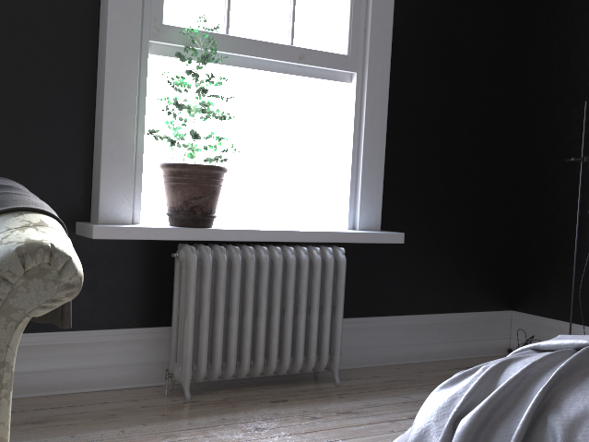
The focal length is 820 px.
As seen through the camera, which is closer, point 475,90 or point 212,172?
point 212,172

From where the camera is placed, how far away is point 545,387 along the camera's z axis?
94.4 inches

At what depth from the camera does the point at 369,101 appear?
16.9 feet

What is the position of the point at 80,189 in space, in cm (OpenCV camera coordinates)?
(-113, -17, 440)

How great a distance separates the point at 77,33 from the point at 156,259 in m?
1.28

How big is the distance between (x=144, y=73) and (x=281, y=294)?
1456mm

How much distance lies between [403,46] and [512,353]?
299 cm

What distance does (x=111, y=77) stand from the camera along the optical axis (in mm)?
4299

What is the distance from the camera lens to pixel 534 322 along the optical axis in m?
5.90

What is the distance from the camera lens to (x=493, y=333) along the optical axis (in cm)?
600

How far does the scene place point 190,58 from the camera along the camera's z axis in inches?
172

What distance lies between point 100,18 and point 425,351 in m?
3.04

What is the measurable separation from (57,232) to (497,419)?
1588 mm

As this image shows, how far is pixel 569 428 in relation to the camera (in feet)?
7.42

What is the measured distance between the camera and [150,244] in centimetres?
462

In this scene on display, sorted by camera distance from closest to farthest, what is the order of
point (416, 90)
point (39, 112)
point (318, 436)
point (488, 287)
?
point (318, 436) < point (39, 112) < point (416, 90) < point (488, 287)

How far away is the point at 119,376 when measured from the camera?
4525 mm

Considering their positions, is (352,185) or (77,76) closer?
(77,76)

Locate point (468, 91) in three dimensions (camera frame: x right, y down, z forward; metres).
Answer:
(1.24, -0.92, 5.75)

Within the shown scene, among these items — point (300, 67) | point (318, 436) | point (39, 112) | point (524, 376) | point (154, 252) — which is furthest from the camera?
point (300, 67)

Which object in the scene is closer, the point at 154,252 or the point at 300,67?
the point at 154,252

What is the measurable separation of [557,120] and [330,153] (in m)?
1.69

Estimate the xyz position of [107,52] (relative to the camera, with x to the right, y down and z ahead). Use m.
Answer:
(-0.97, -0.87, 4.28)
